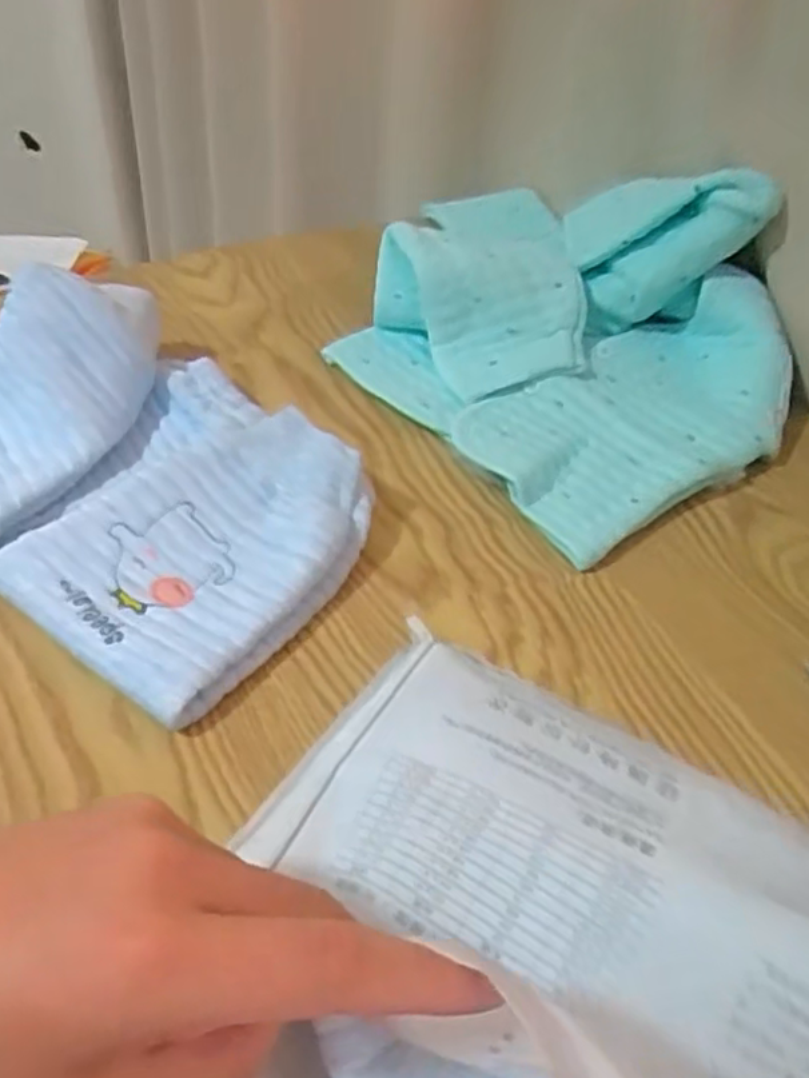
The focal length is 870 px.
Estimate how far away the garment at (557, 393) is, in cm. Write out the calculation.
Edge pixels: (321, 352), (791, 352)
Physical size ≈ 29.3 cm
Size in pixels = 791 − 321 = 470 px
Depth = focal length × physical size / size in pixels = 870 × 29.3 / 470 = 54.2 cm
